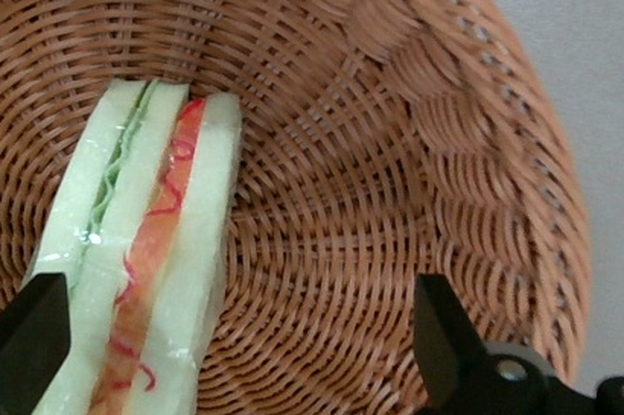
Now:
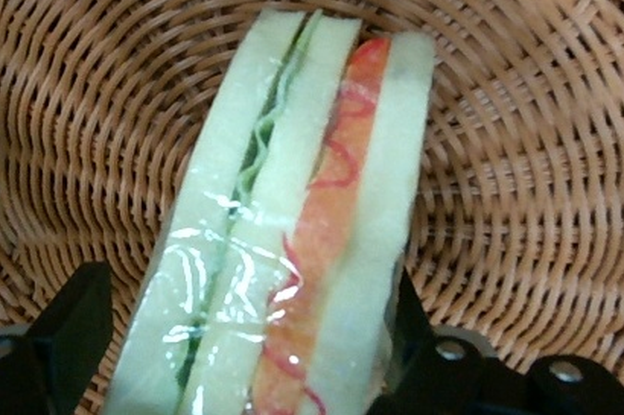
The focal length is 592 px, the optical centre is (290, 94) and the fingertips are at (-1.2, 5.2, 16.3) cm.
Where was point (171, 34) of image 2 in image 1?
[38, 110]
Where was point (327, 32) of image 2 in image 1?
[162, 96]
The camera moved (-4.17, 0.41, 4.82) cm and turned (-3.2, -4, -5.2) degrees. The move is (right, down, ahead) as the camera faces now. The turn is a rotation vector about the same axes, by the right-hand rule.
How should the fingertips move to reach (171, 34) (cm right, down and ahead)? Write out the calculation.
In image 1: (38, 110)
Lens distortion: small
Corrected for the turn = (38, 110) rotated by (3.2, 4, 5.2) degrees = (86, 56)
Shift in x = 86 - 171 = -85 px
Pixels from centre = 86 - 290 = -204 px
Depth = (focal length * move right - pixels from centre * move ahead) / shift = (592 * (-4.17) - (-204) * 4.82) / (-85) = (-2468.64 - (-983.28)) / (-85) = -1485.36 / (-85) = 17.5 cm
Right of the camera = (x - centre x) * depth / focal length = (171 - 290) * 17.5 / 592 = -3.5 cm
Down from the camera = (y - centre y) * depth / focal length = (34 - 94) * 17.5 / 592 = -1.8 cm
Offset = (right, down, depth) - fingertips = (-3.5, -1.8, 17.5) - (-1.2, 5.2, 16.3) = (-2.3, -7.0, 1.2) cm
Would closing now pinch that exact spot? no
